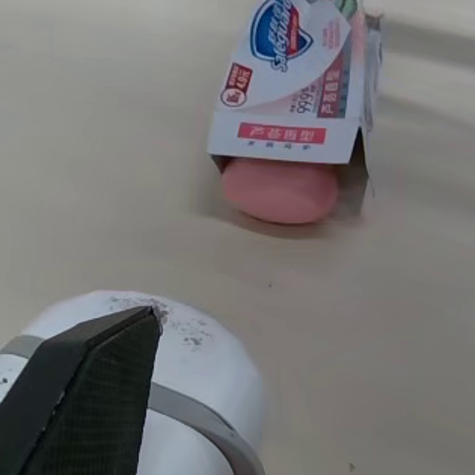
* **the pink soap bar located at x=282, y=193 est. width:** 24 mm.
